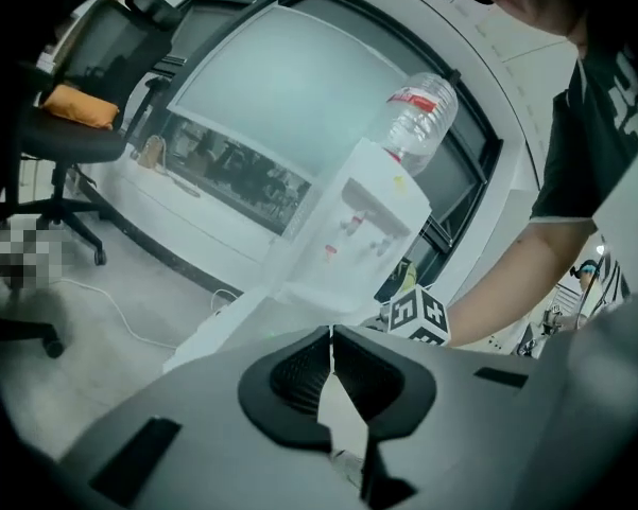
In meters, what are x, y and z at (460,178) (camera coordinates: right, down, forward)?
(1.413, -0.773, 1.186)

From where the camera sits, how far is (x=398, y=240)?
0.437 m

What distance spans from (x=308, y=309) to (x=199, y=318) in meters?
0.478

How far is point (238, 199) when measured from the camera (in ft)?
2.946

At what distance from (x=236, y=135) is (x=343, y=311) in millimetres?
1178

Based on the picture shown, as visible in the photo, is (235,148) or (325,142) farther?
(325,142)

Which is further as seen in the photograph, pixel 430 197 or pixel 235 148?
pixel 430 197

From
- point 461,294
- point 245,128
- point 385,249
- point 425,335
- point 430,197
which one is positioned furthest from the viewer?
point 430,197

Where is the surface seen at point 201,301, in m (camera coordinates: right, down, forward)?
(-0.519, 0.206, 0.612)

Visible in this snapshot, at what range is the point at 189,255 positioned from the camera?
24.51 inches

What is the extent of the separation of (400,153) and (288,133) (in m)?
0.817

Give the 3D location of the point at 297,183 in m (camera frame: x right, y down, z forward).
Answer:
(-0.140, -0.458, 0.979)

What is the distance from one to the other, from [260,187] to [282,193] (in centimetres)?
14.4

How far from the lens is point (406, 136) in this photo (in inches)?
15.35

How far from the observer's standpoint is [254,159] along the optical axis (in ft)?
2.874

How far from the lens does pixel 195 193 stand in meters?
0.643

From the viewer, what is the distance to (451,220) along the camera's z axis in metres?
1.310

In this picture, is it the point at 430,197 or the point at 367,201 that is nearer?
the point at 367,201

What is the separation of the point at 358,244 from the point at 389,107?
0.496 meters

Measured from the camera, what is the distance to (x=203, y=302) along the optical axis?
61.4 cm

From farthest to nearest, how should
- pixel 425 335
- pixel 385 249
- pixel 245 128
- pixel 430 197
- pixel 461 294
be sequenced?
pixel 430 197, pixel 461 294, pixel 245 128, pixel 385 249, pixel 425 335

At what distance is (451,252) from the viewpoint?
1.242m

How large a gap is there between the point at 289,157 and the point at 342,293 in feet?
3.045
